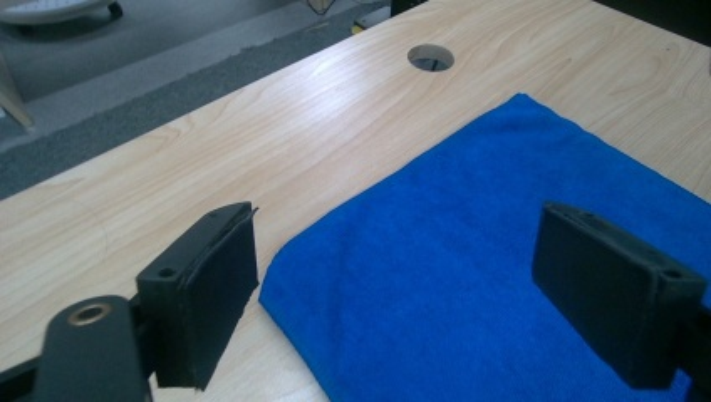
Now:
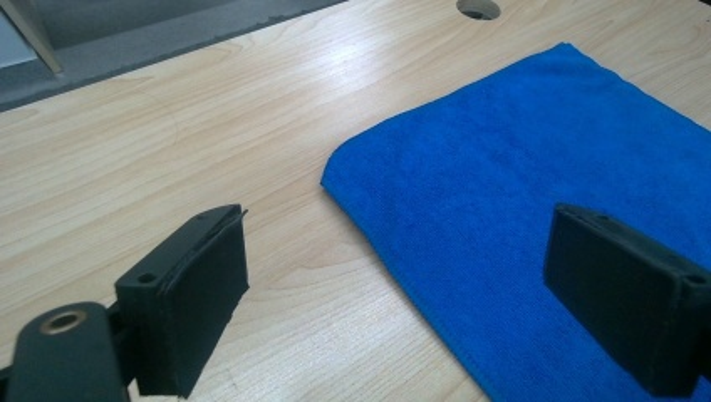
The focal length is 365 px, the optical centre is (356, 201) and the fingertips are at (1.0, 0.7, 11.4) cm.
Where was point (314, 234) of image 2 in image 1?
[255, 361]
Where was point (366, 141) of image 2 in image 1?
[309, 240]
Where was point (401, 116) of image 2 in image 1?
[347, 204]
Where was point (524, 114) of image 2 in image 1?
[480, 184]
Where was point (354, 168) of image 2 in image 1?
[295, 276]
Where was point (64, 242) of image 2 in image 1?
out of view
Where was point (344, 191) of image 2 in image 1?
[284, 309]
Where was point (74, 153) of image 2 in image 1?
out of view
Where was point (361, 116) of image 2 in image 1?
[306, 204]
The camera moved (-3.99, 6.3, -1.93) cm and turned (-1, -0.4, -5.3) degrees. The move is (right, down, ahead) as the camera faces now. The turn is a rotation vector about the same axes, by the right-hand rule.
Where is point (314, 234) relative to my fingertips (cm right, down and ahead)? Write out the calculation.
Same point in image 1: (255, 361)
Lens distortion: small
With the camera's turn undone = (255, 361) rotated by (1, 0.4, 5.3) degrees = (245, 343)
Shift in y = 343 - 234 = 109 px
Pixels from centre = 343 - 201 = 142 px
Depth = (focal length * move down - pixels from centre * move ahead) / shift = (365 * 6.3 - 142 * (-1.93)) / 109 = (2299.5 - (-274.06)) / 109 = 2573.56 / 109 = 23.6 cm
Right of the camera = (x - centre x) * depth / focal length = (314 - 356) * 23.6 / 365 = -2.7 cm
Down from the camera = (y - centre y) * depth / focal length = (234 - 201) * 23.6 / 365 = 2.1 cm
From the fingertips = (right, down, depth) - fingertips = (-2.7, 2.1, 23.6) - (1.0, 0.7, 11.4) = (-3.7, 1.4, 12.2) cm
Between the fingers? no
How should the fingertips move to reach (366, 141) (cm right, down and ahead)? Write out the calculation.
Same point in image 1: (309, 240)
Lens distortion: small
With the camera's turn undone = (309, 240) rotated by (1, 0.4, 5.3) degrees = (309, 229)
Shift in y = 229 - 141 = 88 px
Pixels from centre = 229 - 201 = 28 px
Depth = (focal length * move down - pixels from centre * move ahead) / shift = (365 * 6.3 - 28 * (-1.93)) / 88 = (2299.5 - (-54.04)) / 88 = 2353.54 / 88 = 26.7 cm
Right of the camera = (x - centre x) * depth / focal length = (366 - 356) * 26.7 / 365 = 0.7 cm
Down from the camera = (y - centre y) * depth / focal length = (141 - 201) * 26.7 / 365 = -4.4 cm
From the fingertips = (right, down, depth) - fingertips = (0.7, -4.4, 26.7) - (1.0, 0.7, 11.4) = (-0.3, -5.1, 15.3) cm
Between the fingers? no
